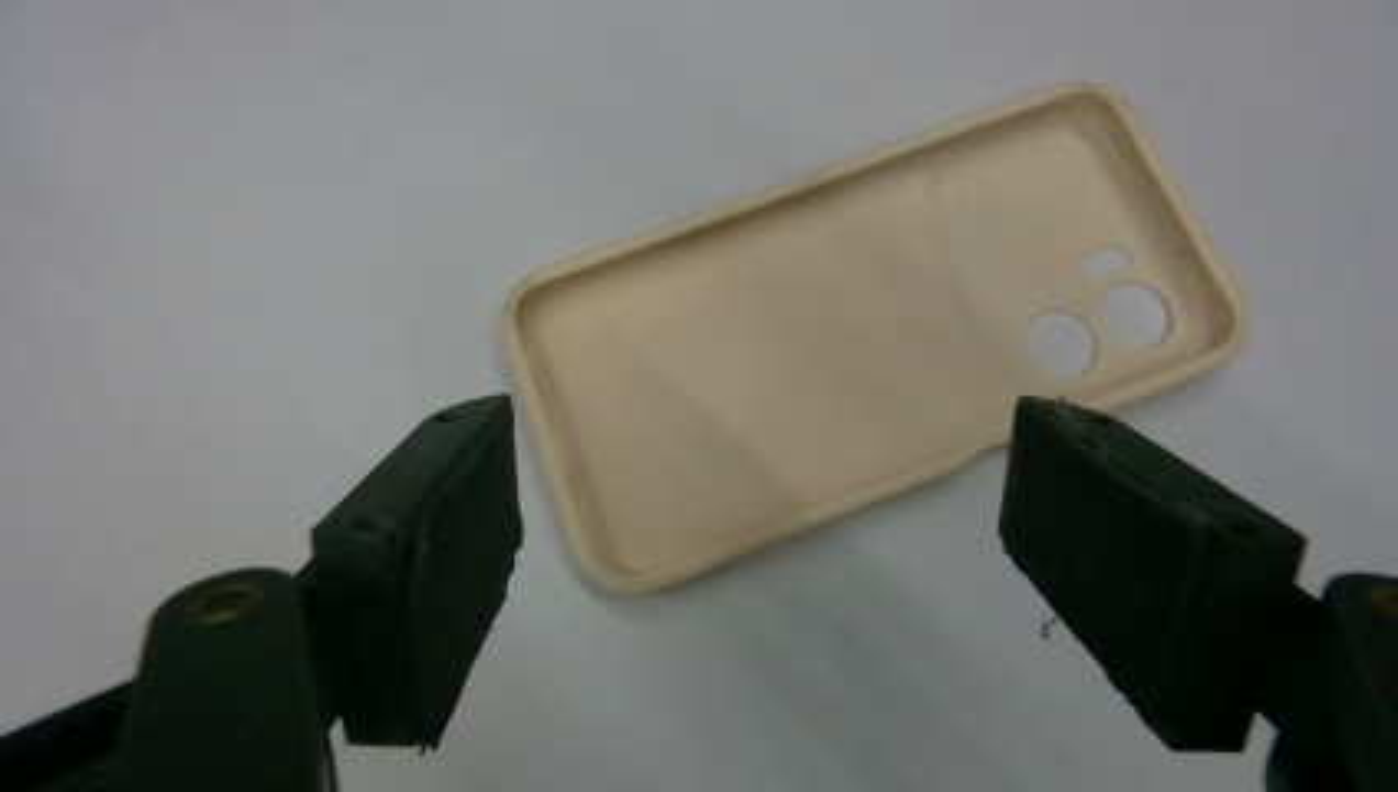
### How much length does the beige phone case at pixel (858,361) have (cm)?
17

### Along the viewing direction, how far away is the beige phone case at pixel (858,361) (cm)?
18

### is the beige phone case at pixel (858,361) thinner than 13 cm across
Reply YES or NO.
YES

